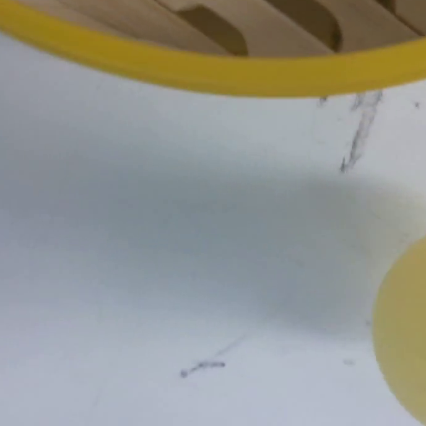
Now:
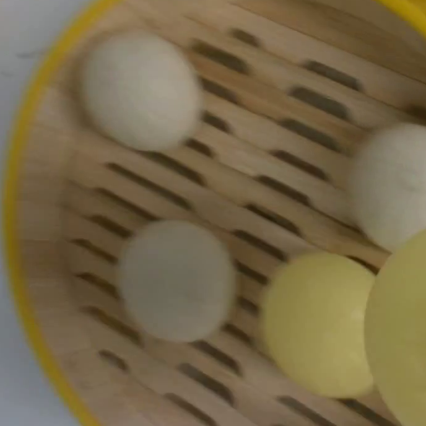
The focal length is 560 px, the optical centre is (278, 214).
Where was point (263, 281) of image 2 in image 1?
out of view
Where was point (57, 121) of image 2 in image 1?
out of view
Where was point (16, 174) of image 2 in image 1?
out of view
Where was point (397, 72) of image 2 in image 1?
out of view
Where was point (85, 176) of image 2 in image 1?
out of view
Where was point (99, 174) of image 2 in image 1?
out of view
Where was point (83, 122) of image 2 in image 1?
out of view
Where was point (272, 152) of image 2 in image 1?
out of view
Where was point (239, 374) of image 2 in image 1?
out of view
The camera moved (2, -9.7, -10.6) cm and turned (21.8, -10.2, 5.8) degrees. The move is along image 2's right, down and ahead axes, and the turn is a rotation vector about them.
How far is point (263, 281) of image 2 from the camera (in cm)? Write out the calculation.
Match in image 1: out of view, so can't triangulate
Estimated depth ≈ 25.6 cm
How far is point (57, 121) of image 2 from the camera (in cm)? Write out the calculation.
Match in image 1: out of view, so can't triangulate
Estimated depth ≈ 26.3 cm
